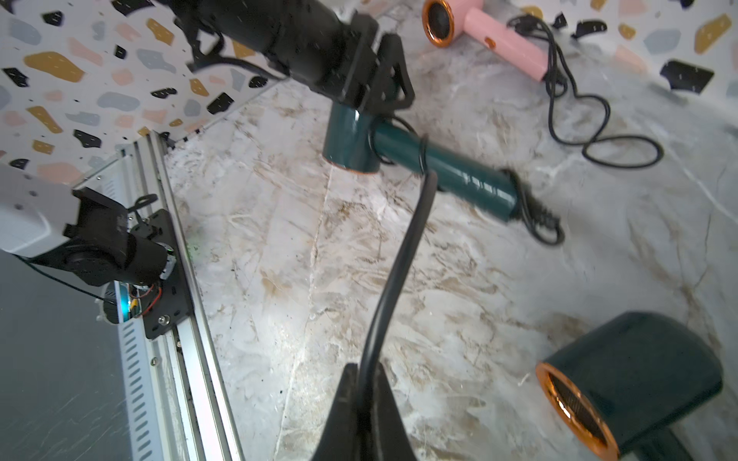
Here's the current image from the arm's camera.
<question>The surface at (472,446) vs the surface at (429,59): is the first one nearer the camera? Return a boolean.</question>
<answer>True</answer>
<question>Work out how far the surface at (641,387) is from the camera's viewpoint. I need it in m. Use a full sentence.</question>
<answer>Measured from the camera, the surface at (641,387) is 0.202 m away.</answer>
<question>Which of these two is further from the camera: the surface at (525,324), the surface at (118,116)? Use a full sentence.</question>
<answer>Looking at the surface at (525,324) and the surface at (118,116), the one further back is the surface at (118,116).</answer>
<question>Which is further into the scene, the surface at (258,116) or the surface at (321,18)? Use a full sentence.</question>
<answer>Ranking the surface at (258,116) and the surface at (321,18) by depth, the farther comes out as the surface at (258,116).</answer>
